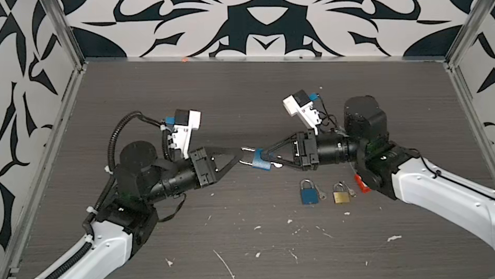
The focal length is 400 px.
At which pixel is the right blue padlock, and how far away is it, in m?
(309, 197), 0.957 m
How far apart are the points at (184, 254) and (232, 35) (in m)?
0.652
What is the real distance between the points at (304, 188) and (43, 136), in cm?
73.4
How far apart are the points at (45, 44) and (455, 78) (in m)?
1.248
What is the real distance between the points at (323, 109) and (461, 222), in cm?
29.4
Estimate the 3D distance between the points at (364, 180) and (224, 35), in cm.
69.8
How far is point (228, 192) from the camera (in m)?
0.965
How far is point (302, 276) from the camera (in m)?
0.840
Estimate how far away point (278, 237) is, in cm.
89.4
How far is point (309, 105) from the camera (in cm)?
74.3
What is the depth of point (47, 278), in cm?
46.8
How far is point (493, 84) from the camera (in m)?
1.096
